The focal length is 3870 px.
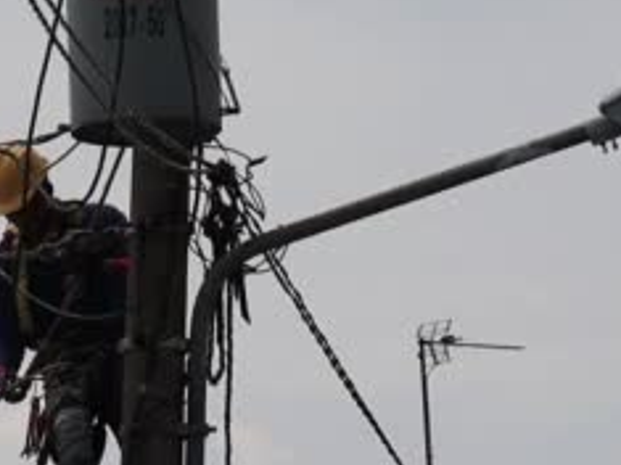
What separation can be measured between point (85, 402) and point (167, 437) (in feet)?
2.09

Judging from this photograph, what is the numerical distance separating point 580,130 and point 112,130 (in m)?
2.39

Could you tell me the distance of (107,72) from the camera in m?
17.0

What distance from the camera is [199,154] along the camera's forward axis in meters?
17.2

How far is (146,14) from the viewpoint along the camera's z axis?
1699cm

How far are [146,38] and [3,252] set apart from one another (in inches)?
60.4

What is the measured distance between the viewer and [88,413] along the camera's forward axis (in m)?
17.6

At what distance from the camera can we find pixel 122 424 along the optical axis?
17177 millimetres

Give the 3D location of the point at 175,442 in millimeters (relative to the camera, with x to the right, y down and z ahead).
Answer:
(-597, 932, 17155)

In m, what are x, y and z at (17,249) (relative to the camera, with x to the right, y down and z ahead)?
(-1.36, 0.08, 17.86)

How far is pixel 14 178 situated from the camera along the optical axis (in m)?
17.7

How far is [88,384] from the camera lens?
57.8ft

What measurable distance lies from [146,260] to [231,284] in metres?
0.39

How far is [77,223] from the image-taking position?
58.3 ft

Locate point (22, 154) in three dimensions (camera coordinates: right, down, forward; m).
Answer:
(-1.32, -0.36, 17.65)

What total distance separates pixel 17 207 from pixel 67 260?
339 mm

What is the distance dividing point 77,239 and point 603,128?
3.04 meters

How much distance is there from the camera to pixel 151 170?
56.4 ft
